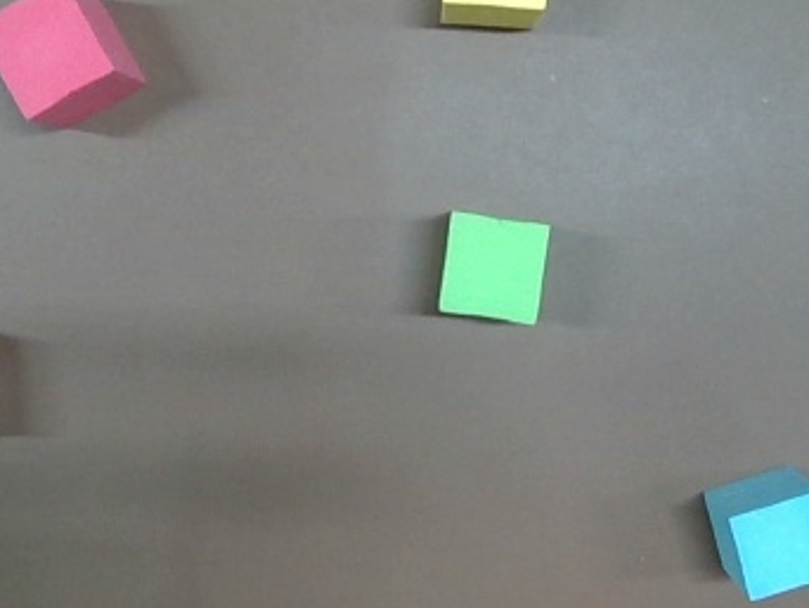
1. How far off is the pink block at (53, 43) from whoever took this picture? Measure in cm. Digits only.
51.6
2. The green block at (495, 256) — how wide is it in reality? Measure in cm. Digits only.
5.8
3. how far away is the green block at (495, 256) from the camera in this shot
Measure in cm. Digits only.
54.5
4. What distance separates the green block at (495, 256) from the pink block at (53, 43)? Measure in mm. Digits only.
280
